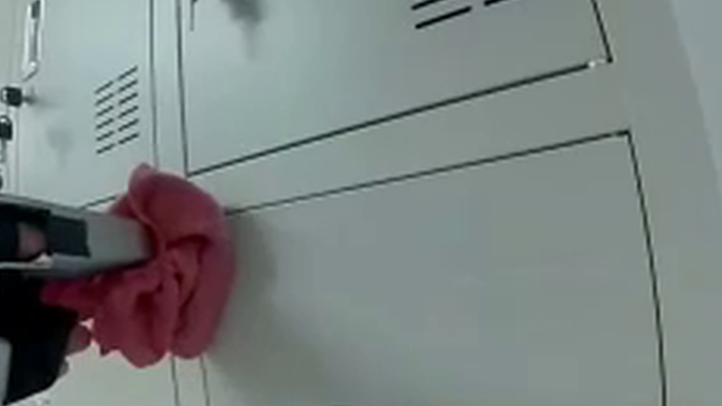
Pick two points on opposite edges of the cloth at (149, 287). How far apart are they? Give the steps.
Real size ≈ 11.0 cm
Edge pixels: (101, 351), (213, 205)
Size in pixels = √((213 − 101)² + (351 − 205)²) = 184 px
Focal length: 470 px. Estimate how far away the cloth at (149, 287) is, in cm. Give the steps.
Distance from the camera = focal length × real size ÷ size in pixels = 470 × 11.0 ÷ 184 = 28.1 cm
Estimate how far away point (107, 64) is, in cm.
38.6
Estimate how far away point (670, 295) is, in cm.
16.4
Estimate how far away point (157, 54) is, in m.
0.346
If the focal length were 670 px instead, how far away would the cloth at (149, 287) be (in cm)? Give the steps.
Distance from the camera = focal length × real size ÷ size in pixels = 670 × 11.0 ÷ 184 = 40.1 cm
